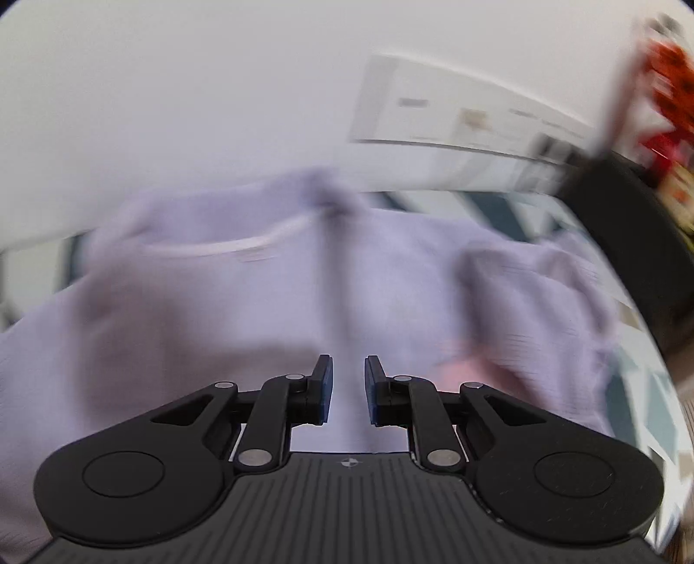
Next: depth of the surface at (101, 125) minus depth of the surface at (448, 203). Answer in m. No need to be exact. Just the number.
-0.17

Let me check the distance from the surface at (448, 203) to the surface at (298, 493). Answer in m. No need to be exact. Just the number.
0.35

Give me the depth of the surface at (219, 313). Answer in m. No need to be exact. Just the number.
0.19

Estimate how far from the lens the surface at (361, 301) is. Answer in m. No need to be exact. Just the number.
0.21

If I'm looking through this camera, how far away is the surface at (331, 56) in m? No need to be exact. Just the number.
0.22

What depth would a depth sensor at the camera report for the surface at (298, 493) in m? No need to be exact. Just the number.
0.05

